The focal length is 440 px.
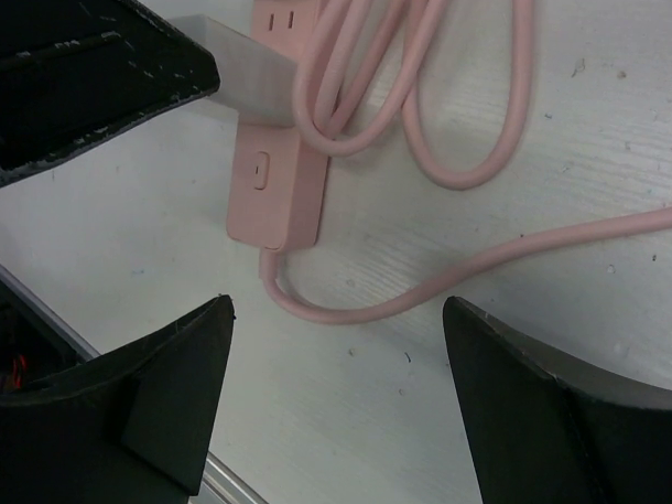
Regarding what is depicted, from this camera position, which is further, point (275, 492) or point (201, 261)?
point (201, 261)

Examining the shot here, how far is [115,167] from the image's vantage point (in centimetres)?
33.1

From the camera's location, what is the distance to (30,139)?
0.107m

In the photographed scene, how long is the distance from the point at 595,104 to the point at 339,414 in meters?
0.184

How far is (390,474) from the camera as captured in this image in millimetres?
213

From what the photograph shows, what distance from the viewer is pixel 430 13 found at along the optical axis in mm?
185

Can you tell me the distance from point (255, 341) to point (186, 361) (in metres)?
0.155

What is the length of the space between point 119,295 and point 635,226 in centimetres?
33.2

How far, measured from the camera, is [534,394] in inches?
3.10

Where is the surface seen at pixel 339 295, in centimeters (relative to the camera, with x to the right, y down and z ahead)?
(0.2, 2.2, 22.6)

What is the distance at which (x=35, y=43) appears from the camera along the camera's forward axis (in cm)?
10.8

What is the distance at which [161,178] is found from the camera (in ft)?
0.990

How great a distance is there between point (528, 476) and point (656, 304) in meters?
0.110

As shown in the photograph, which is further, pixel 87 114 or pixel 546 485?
pixel 87 114

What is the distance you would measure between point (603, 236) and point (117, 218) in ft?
1.045

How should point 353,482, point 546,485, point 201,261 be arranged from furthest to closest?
point 201,261 → point 353,482 → point 546,485

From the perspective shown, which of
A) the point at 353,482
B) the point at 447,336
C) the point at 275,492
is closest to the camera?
the point at 447,336

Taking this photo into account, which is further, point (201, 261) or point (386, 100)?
point (201, 261)

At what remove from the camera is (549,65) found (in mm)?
170

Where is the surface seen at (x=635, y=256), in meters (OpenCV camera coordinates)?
(0.110, 0.002, 0.157)

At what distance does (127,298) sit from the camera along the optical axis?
0.329 meters

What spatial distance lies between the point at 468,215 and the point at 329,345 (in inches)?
3.88

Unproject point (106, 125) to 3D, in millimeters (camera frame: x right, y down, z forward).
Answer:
(-65, -36, 122)
